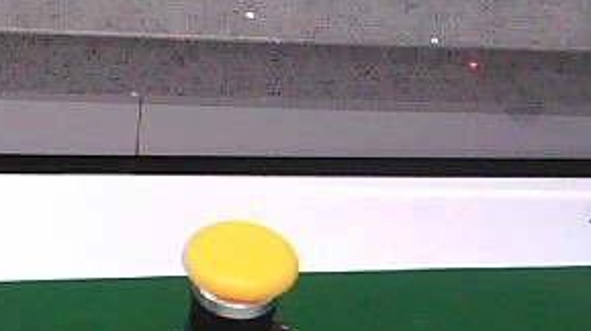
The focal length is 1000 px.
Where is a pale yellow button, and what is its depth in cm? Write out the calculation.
Pixel: (240, 260)
Opposite edges: (185, 262), (297, 262)
Apparent size = 297 − 185 = 112 px
Real size ≈ 3.7 cm
Distance from the camera = focal length × real size ÷ apparent size = 1000 × 3.7 ÷ 112 = 33.0 cm
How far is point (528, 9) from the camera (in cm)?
64.1
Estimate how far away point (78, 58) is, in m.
0.563
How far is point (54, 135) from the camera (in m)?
0.603
